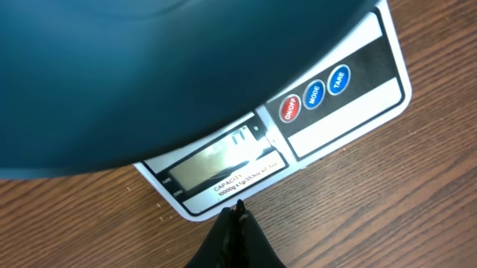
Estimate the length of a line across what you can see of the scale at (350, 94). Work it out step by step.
Physical size ≈ 15.0 cm
Edges: (170, 203), (400, 50)
Size in pixels = √((400 - 170)² + (203 - 50)²) = 276 px
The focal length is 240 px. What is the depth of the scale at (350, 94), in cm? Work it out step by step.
Distance = focal length · physical size / size in pixels = 240 · 15.0 / 276 = 13.0 cm
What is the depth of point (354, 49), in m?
0.12
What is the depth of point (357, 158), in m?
0.16
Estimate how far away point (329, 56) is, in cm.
11.9
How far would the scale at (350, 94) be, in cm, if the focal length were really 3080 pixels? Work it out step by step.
Distance = focal length · physical size / size in pixels = 3080 · 15.0 / 276 = 167.4 cm
